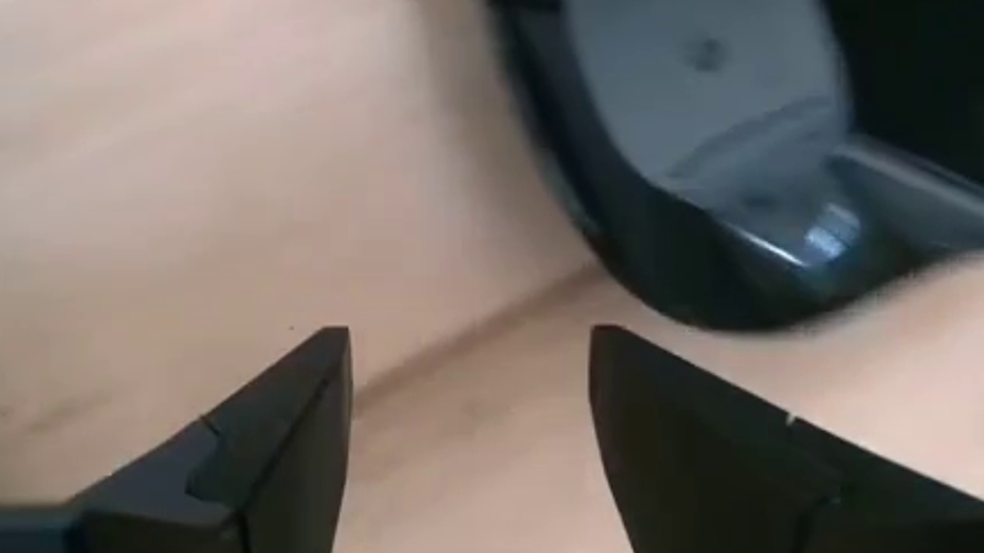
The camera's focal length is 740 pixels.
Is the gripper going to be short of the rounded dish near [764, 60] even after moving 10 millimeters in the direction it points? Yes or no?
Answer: yes
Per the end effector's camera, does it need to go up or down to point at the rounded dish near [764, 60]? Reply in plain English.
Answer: Camera frame says up.
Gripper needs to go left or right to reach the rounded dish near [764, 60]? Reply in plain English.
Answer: Confirmed: right.
